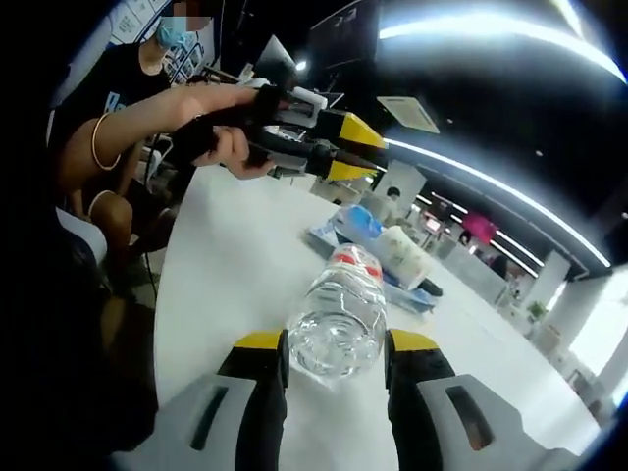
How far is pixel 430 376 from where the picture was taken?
0.062 meters

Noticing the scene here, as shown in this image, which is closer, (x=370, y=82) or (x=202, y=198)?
(x=202, y=198)

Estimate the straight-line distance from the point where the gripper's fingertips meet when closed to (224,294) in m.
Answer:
0.092

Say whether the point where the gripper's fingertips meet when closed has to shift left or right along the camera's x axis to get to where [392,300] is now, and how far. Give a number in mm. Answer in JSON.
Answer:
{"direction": "right", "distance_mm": 70}

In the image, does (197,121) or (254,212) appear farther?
(254,212)

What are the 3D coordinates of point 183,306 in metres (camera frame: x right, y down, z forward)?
(-0.094, 0.042, 0.102)

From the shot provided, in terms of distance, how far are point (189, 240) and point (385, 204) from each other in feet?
10.546

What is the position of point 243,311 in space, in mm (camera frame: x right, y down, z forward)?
(-62, 50, 131)

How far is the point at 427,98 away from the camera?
258.5 cm

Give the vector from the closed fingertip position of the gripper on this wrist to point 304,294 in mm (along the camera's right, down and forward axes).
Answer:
(-37, -4, 64)

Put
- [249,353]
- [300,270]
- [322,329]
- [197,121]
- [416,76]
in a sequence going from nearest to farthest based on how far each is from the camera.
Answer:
[249,353], [322,329], [197,121], [300,270], [416,76]

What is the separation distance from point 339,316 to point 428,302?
0.730 ft

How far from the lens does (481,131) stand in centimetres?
239.6

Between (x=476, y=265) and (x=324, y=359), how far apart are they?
1.424 meters

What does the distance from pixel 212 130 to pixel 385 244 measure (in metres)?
0.267

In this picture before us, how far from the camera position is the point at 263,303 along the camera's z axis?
0.150 meters

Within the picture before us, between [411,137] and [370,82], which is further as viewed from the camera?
[411,137]

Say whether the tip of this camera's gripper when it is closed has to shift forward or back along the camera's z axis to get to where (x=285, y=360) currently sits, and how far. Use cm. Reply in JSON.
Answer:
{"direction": "back", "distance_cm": 4.2}

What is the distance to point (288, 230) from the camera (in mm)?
321

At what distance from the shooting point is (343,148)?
19.1cm

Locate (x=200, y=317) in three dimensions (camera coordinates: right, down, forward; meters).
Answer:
(-0.082, 0.048, 0.104)

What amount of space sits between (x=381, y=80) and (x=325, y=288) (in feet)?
13.008

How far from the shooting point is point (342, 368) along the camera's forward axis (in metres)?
0.094

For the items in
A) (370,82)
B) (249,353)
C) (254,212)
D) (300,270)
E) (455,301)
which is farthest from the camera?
(370,82)

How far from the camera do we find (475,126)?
2.388 meters

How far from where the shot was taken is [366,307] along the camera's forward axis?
0.108 meters

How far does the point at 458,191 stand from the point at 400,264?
16.225ft
